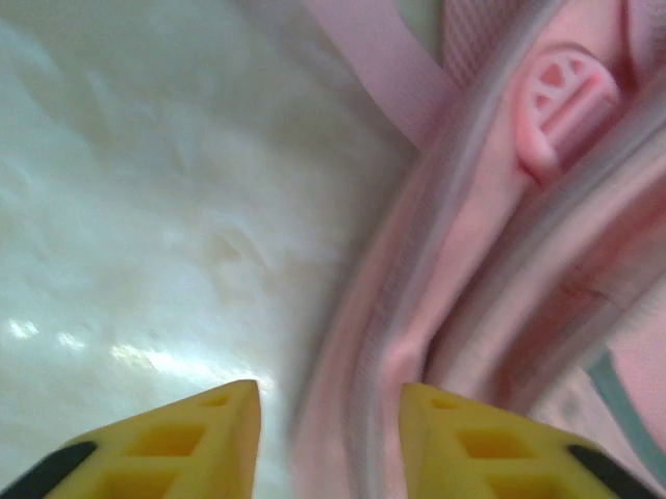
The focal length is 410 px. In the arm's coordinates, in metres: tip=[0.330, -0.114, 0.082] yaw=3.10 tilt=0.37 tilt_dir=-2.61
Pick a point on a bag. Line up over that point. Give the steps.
Bag: pixel (510, 122)
Where the gripper would land: (273, 298)
Gap right in the image ~ 0.073 m
Gap up in the image ~ 0.065 m
Image right, in the arm's axes = (cos(yaw), sin(yaw)) = (cos(3.10), sin(3.10)) = (-0.999, 0.042)
Image up, in the arm's axes = (-sin(yaw), cos(yaw)) = (-0.042, -0.999)
Move = gap right * image right + gap up * image up = 0.073 * (-0.999, 0.042) + 0.065 * (-0.042, -0.999) = (-0.076, -0.062) m
Goal = tip + move = (0.330, -0.114) + (-0.076, -0.062) = (0.254, -0.176) m
Length of the move = sqrt((-0.076)**2 + (-0.062)**2) = 0.098 m
Lined up already (within 0.02 m)? 0.098 >= 0.02, so no
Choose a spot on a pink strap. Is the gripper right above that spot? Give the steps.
Pink strap: pixel (399, 73)
Where the gripper would land: (273, 298)
Gap right in the image ~ 0.048 m
Gap up in the image ~ 0.082 m
Image right, in the arm's axes = (cos(yaw), sin(yaw)) = (cos(3.10), sin(3.10)) = (-0.999, 0.042)
Image up, in the arm's axes = (-sin(yaw), cos(yaw)) = (-0.042, -0.999)
Move = gap right * image right + gap up * image up = 0.048 * (-0.999, 0.042) + 0.082 * (-0.042, -0.999) = (-0.051, -0.080) m
Goal = tip + move = (0.330, -0.114) + (-0.051, -0.080) = (0.279, -0.194) m
Length of the move = sqrt((-0.051)**2 + (-0.080)**2) = 0.095 m
Lined up (within 0.02 m)? 0.095 >= 0.02, so no
